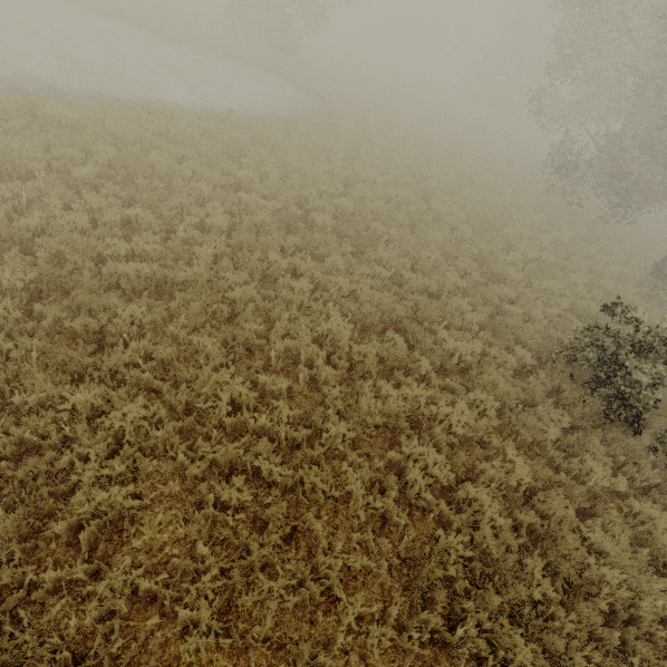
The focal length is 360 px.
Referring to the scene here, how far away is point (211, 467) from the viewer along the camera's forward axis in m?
4.87

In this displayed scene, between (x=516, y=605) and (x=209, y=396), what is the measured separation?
5.09 meters

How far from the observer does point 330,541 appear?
15.3 ft

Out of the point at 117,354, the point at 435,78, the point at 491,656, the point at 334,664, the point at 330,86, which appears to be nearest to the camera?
the point at 334,664

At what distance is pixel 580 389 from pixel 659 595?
401 centimetres

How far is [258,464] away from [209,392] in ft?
4.17

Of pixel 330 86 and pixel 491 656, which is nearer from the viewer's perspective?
pixel 491 656

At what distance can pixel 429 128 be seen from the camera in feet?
82.7

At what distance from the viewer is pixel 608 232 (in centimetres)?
1976

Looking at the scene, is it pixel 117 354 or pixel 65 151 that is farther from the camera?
pixel 65 151

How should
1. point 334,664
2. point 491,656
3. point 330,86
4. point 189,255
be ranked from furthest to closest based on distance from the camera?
point 330,86, point 189,255, point 491,656, point 334,664

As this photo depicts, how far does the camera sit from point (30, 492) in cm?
401

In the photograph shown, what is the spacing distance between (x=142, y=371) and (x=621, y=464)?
9.07 meters

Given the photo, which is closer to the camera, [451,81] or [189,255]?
[189,255]

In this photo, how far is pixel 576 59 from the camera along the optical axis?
18870 mm

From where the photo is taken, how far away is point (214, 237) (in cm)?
805

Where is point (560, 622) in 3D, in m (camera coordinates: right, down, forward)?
(2.77, 3.53, 4.40)

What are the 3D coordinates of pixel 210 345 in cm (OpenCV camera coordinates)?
(-201, 18, 585)

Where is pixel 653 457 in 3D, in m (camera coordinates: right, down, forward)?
(6.55, 2.54, 7.30)

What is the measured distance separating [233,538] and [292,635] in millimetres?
1208

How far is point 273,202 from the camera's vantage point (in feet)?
32.4
